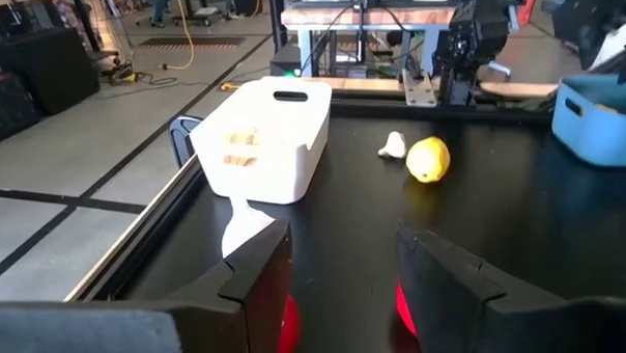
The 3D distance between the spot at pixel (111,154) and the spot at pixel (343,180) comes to 2328 millimetres.
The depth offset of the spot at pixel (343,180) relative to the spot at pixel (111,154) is -1842 millimetres.
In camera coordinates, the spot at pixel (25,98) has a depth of 2661 millimetres.
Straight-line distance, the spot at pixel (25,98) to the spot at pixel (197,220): 3198 millimetres.
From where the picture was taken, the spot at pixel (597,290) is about 291 millimetres away.
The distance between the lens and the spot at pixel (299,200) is 414 millimetres.
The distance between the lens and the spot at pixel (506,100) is 577 millimetres.
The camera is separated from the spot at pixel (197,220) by 393 millimetres.
